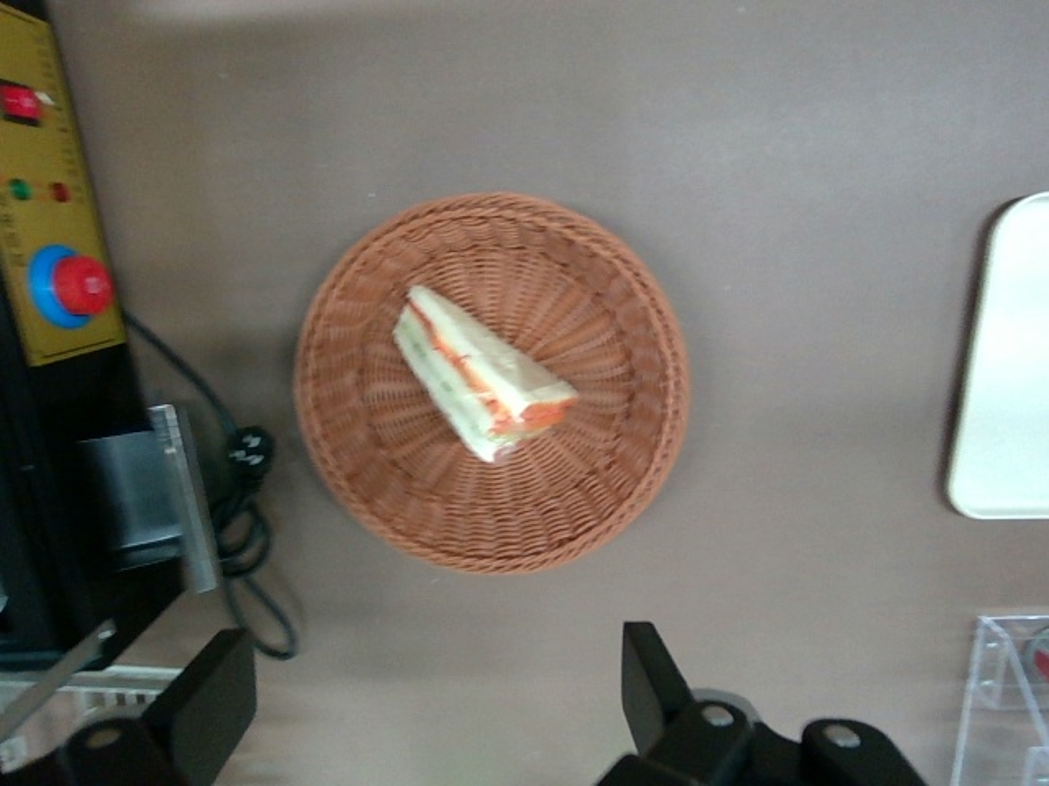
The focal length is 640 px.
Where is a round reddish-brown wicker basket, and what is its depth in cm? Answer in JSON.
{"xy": [607, 475], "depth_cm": 51.4}
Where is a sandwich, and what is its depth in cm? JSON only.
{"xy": [481, 382], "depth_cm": 44.6}
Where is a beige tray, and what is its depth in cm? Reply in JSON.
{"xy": [1008, 377], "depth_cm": 50.8}
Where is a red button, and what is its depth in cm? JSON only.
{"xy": [84, 287], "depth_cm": 47.2}
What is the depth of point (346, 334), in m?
0.50
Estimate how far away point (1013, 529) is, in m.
0.54
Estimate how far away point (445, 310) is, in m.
0.48
